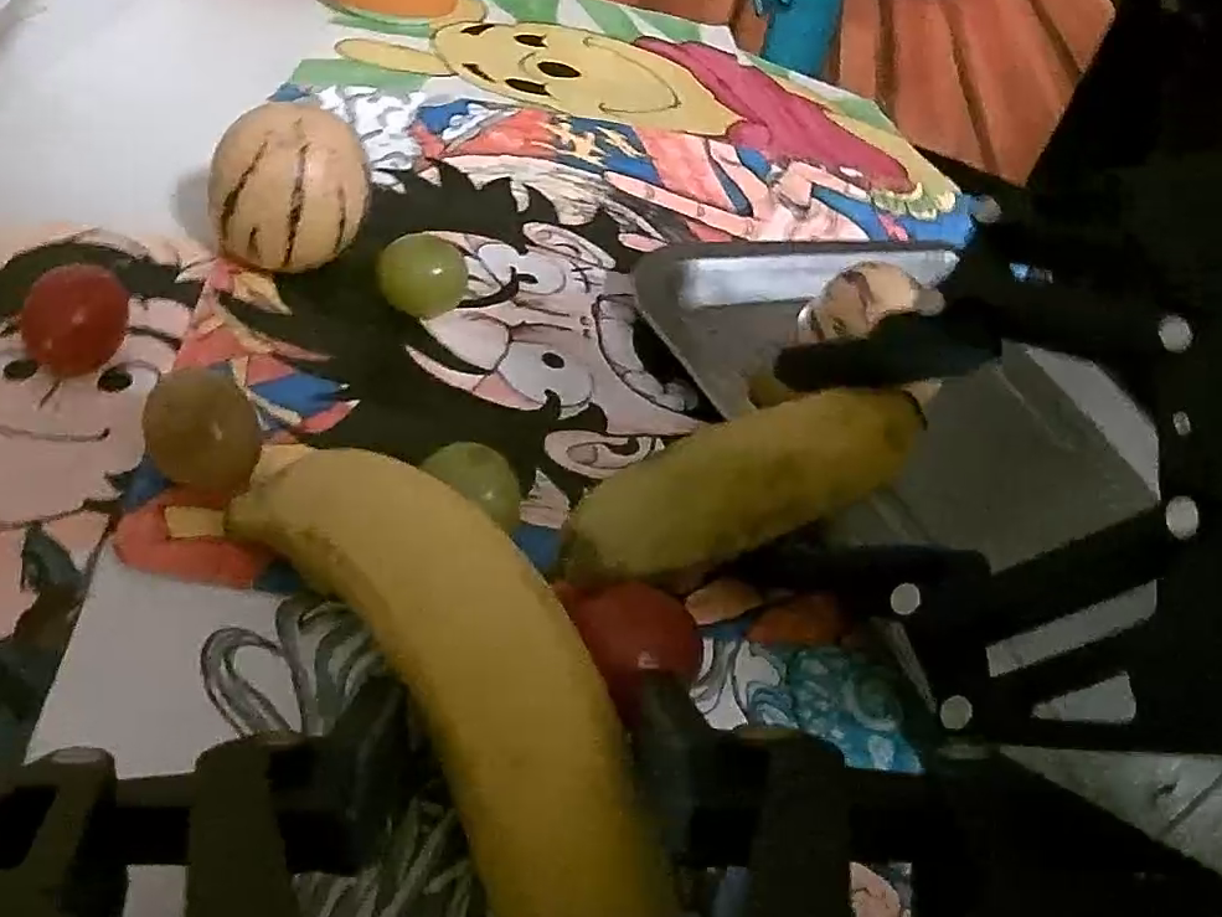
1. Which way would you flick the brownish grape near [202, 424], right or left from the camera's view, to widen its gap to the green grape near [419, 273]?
left
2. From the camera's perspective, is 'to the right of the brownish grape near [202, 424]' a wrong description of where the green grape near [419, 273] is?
no
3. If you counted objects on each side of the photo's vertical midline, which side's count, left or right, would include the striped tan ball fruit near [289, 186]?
left
